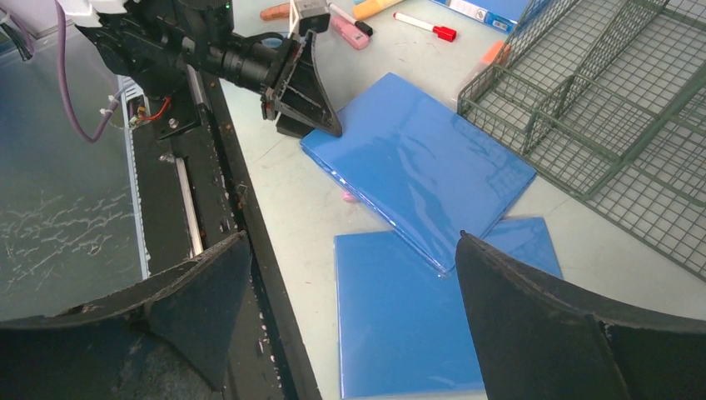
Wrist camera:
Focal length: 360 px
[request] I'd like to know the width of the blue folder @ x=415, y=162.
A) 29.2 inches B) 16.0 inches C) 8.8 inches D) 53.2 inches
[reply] C
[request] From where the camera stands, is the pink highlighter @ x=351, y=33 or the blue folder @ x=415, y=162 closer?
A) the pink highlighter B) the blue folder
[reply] B
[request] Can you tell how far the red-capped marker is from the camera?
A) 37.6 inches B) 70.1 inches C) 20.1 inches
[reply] C
